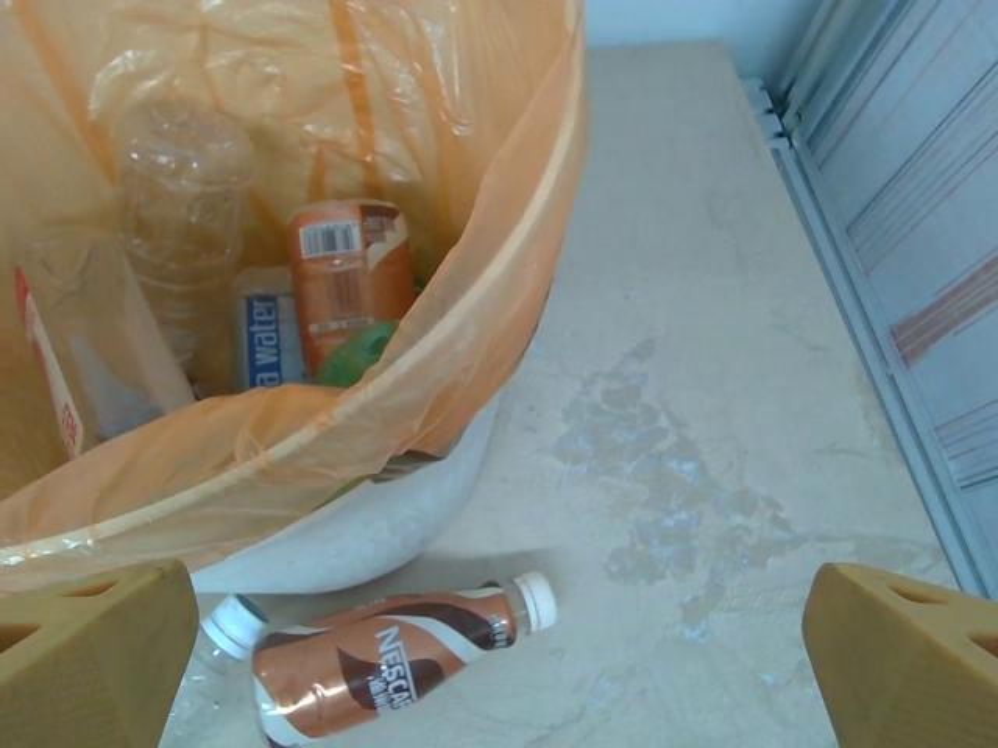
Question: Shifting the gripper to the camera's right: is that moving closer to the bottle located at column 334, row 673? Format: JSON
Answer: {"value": "no"}

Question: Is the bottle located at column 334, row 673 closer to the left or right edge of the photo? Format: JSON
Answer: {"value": "left"}

